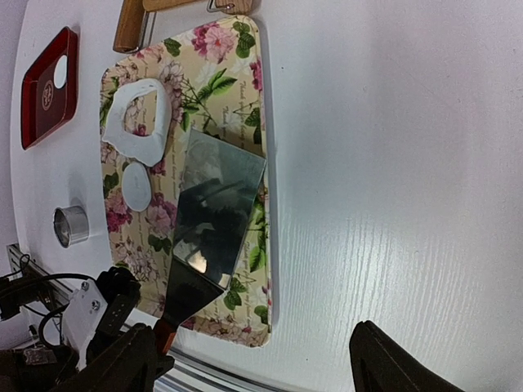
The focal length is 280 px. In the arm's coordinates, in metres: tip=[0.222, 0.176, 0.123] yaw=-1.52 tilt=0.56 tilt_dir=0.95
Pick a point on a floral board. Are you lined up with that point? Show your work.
Floral board: pixel (207, 67)
Where the gripper would land: (331, 244)
Offset right in the image ~ -0.109 m
Offset up in the image ~ 0.149 m
Image right, in the arm's axes = (cos(yaw), sin(yaw)) = (cos(-1.52), sin(-1.52)) = (0.051, -0.999)
Image up, in the arm's axes = (-sin(yaw), cos(yaw)) = (0.999, 0.051)
Move = offset right * image right + offset up * image up = -0.109 * (0.051, -0.999) + 0.149 * (0.999, 0.051) = (0.143, 0.116) m
Target = tip + move = (0.222, 0.176) + (0.143, 0.116) = (0.365, 0.292) m
Distance to move = sqrt(0.143**2 + 0.116**2) = 0.184 m
Lined up (within 0.02 m)? 0.184 >= 0.02, so no
